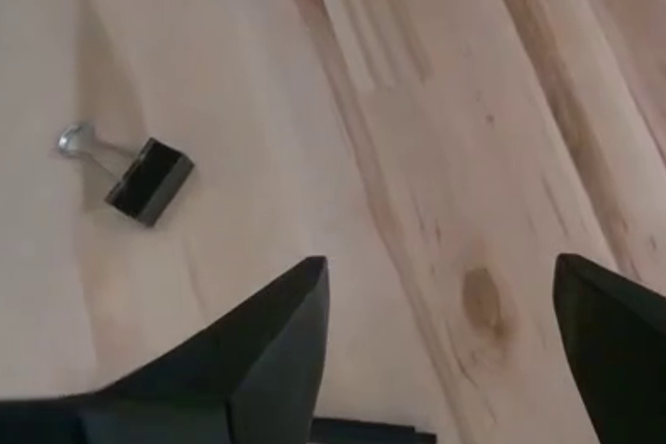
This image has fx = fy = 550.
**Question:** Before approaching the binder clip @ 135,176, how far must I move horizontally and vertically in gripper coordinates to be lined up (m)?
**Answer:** 0.117 m left and 0.021 m down

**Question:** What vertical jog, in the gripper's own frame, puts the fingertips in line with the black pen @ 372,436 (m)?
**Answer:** 0.112 m down

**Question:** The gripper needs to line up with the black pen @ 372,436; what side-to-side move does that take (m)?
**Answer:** 0.020 m left

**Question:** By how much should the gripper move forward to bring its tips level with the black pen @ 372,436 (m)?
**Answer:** 0.069 m

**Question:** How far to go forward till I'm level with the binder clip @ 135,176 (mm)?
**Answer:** 113 mm

